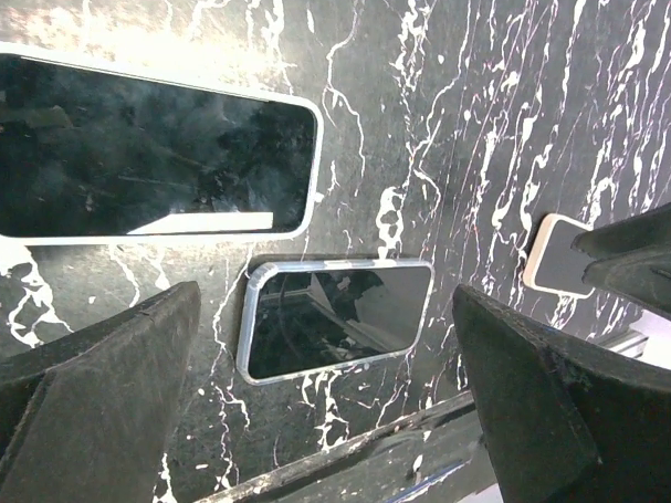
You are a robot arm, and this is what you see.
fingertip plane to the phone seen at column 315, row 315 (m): 0.057
